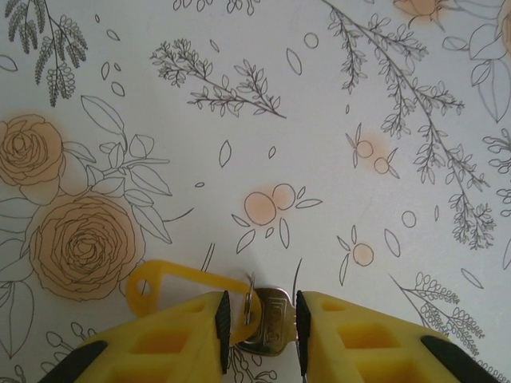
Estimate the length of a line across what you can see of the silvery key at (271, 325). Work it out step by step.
Physical size ≈ 2.5 cm
Opposite edges: (262, 355), (282, 290)
Size in the image = √((282 − 262)² + (355 − 290)²) = 68 px
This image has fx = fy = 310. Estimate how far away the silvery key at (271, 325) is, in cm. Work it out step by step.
Depth = focal length × physical size ÷ size in the image = 310 × 2.5 ÷ 68 = 11.4 cm
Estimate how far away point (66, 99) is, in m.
0.12
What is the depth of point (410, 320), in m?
0.12
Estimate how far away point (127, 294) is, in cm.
11.2
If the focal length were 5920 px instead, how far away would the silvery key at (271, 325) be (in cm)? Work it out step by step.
Depth = focal length × physical size ÷ size in the image = 5920 × 2.5 ÷ 68 = 217.6 cm
